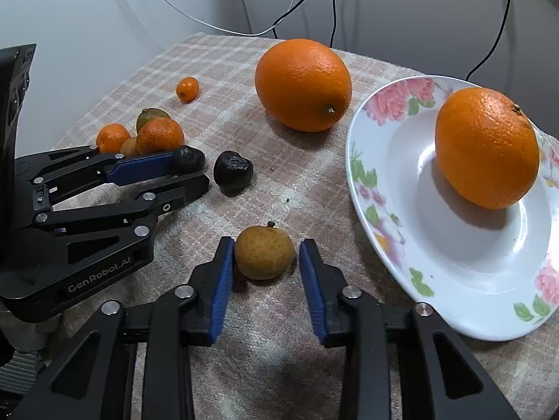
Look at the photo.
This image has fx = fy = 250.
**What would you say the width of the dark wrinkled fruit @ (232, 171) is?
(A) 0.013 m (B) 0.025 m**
(B) 0.025 m

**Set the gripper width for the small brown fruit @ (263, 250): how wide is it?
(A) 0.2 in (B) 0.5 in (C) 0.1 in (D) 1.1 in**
(D) 1.1 in

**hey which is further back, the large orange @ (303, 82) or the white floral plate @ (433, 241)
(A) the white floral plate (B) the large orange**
(B) the large orange

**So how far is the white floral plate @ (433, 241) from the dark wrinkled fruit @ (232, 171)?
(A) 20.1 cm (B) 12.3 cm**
(B) 12.3 cm

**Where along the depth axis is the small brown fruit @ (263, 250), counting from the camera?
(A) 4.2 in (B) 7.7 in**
(A) 4.2 in

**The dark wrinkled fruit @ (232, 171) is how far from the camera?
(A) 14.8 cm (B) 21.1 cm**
(A) 14.8 cm

